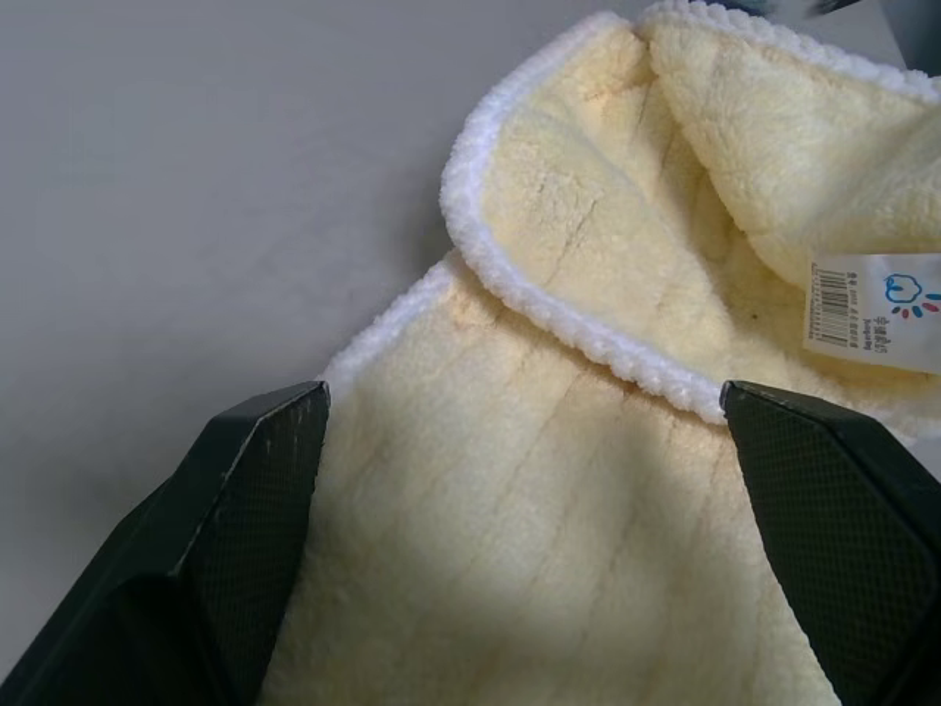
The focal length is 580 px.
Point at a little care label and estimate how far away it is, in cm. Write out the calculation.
Pixel: (877, 309)
Opposite edges: (872, 255), (872, 364)
Size in pixels = 364 - 255 = 109 px
Actual size ≈ 2.5 cm
Distance from the camera = focal length · actual size / size in pixels = 580 · 2.5 / 109 = 13.3 cm
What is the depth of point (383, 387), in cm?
10.6
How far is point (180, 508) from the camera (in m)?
0.062
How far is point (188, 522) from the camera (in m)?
0.060
